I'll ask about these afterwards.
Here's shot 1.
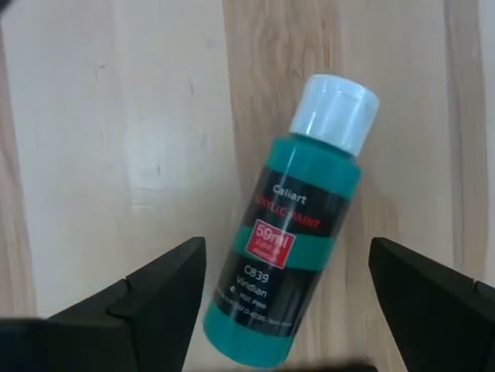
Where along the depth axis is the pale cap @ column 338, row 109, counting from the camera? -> The pale cap @ column 338, row 109 sits about 4.2 inches away.
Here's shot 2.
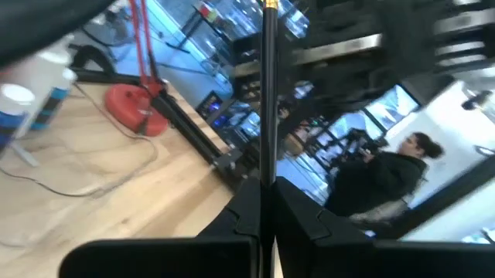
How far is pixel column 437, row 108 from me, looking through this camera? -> The camera is 153.3 inches from pixel column 437, row 108.
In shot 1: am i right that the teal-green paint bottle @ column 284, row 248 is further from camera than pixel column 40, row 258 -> no
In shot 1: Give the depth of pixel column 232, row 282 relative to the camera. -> I'd say 4.3 inches.
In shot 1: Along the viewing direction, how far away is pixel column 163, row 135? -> The camera is 5.5 inches from pixel column 163, row 135.
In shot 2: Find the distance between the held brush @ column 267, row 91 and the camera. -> Roughly 3.9 inches.
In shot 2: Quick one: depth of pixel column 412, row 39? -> Pixel column 412, row 39 sits about 6.2 inches away.
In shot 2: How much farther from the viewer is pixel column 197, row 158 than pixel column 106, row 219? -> Looks like 12.0 inches.
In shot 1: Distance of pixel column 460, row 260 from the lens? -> Roughly 5.6 inches.
